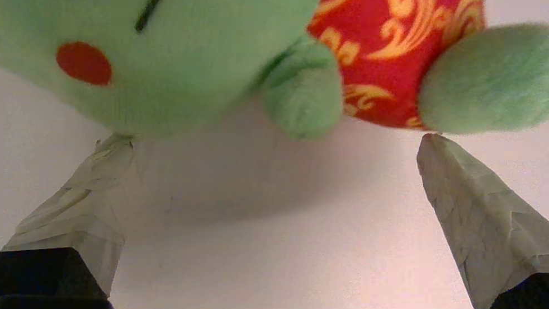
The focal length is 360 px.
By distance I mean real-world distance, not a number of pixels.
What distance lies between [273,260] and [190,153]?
0.162 feet

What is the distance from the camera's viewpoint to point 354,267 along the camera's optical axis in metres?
0.14

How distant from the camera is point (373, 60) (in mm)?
105

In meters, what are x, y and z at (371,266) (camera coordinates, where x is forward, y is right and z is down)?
(0.143, 0.037, 0.043)

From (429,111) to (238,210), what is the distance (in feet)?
0.23

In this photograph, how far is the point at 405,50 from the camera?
4.15 inches

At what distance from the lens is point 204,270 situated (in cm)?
12.7

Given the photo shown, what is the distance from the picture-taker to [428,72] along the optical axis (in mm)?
112

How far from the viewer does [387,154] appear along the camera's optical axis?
0.15 metres

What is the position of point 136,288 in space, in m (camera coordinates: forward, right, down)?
(0.122, -0.047, 0.046)

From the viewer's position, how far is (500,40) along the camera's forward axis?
101 millimetres

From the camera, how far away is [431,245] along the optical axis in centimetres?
15.0

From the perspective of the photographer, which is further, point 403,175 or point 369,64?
point 403,175

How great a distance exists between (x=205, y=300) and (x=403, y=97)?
0.10 metres

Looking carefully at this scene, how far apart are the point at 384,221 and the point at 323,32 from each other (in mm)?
82

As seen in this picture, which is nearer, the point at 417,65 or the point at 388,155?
the point at 417,65

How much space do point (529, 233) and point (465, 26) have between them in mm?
62

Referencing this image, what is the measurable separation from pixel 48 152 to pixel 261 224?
0.253 ft

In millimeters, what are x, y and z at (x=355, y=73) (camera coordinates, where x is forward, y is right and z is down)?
(107, 23, -24)

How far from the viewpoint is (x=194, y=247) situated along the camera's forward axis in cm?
12.7
